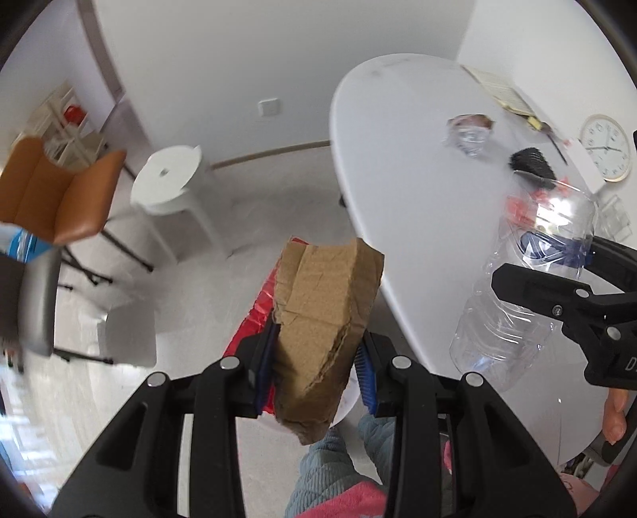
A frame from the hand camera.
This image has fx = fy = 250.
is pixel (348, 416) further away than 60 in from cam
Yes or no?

No

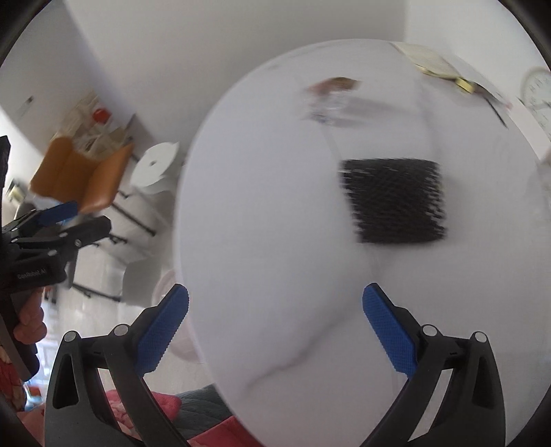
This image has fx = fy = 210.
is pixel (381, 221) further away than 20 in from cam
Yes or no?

No

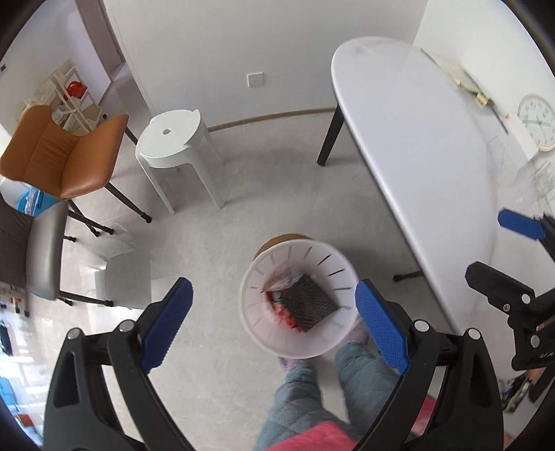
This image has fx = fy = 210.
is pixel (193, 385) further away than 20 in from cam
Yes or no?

Yes

